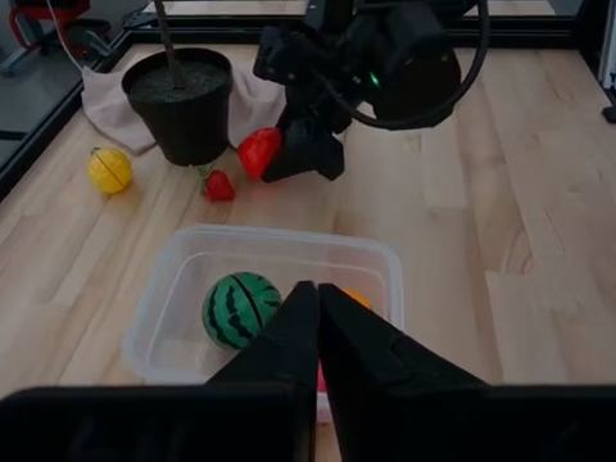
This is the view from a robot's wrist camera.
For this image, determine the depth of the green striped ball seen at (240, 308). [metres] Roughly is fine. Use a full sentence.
The range from the camera to the green striped ball seen at (240, 308) is 0.30 metres.

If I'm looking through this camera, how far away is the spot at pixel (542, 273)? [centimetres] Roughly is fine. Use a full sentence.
The camera sees the spot at pixel (542, 273) at a depth of 39 centimetres.

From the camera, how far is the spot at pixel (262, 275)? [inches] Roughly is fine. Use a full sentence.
Relative to the camera, the spot at pixel (262, 275) sits at a depth of 13 inches.

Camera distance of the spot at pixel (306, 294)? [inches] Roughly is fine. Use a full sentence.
From the viewpoint of this photo, the spot at pixel (306, 294) is 4 inches away.

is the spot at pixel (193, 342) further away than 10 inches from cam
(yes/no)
Yes.

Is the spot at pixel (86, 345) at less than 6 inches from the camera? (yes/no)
No.

